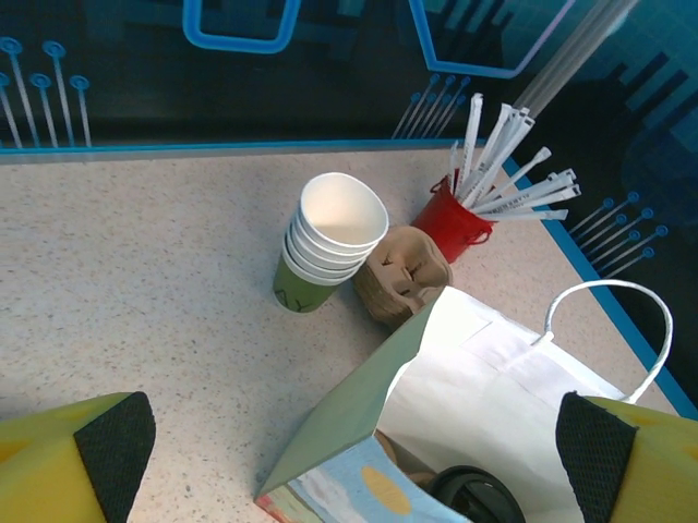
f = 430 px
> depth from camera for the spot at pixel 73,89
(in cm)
~48.6 cm.
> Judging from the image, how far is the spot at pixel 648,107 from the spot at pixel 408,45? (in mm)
~420 mm.
